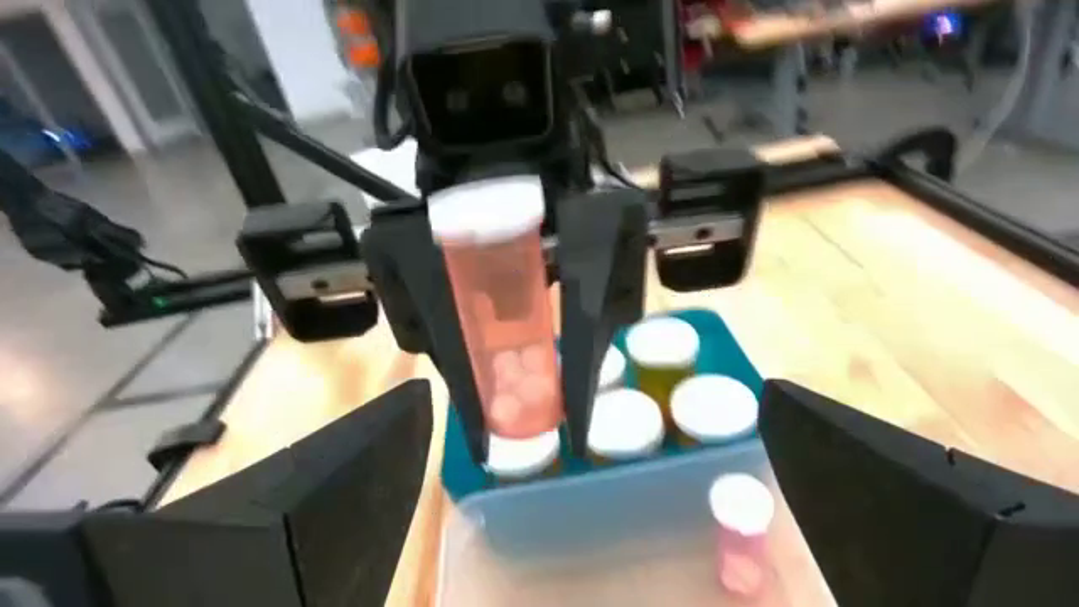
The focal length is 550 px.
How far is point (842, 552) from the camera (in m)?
0.081
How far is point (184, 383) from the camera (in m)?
2.219
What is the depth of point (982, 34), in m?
3.154
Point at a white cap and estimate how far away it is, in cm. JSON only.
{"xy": [713, 402], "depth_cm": 29.6}
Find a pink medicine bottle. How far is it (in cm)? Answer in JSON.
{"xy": [484, 213], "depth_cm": 11.7}
